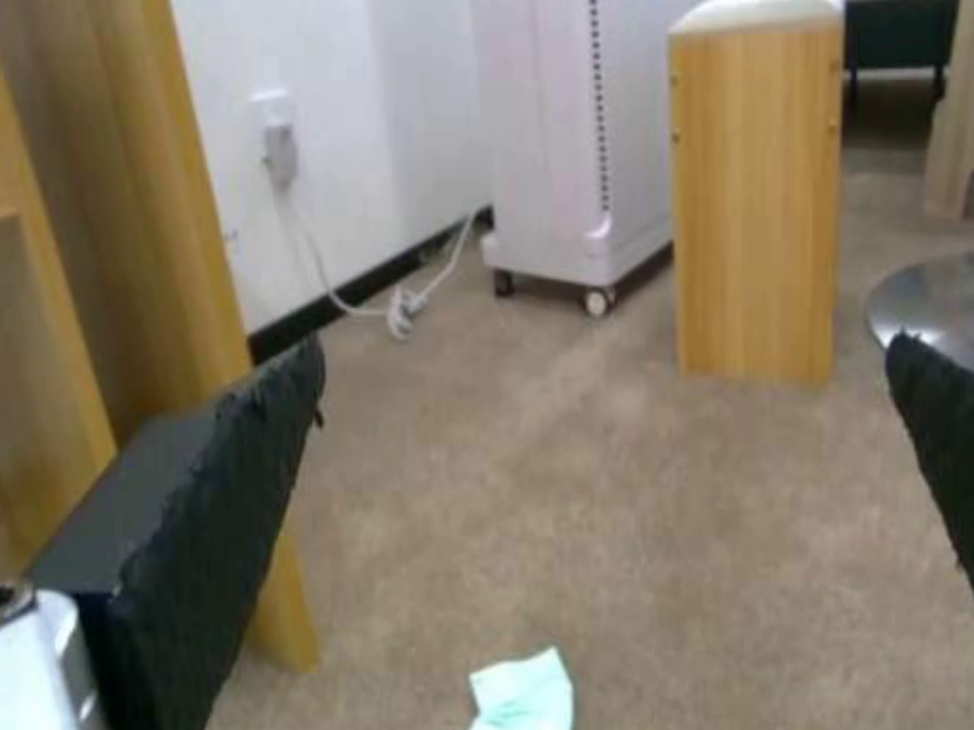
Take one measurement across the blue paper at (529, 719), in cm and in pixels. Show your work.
Real span ≈ 9.4 cm
Edges: (476, 712), (574, 725)
Apparent span = √((574 - 476)² + (725 - 712)²) = 99 px
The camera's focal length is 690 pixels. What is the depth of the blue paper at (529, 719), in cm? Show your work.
Distance from the camera = focal length · real span / apparent span = 690 · 9.4 / 99 = 65.5 cm
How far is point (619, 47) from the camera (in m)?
1.259
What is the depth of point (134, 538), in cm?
7.7
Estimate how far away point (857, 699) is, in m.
0.636
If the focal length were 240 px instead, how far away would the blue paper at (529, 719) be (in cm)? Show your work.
Distance from the camera = focal length · real span / apparent span = 240 · 9.4 / 99 = 22.8 cm
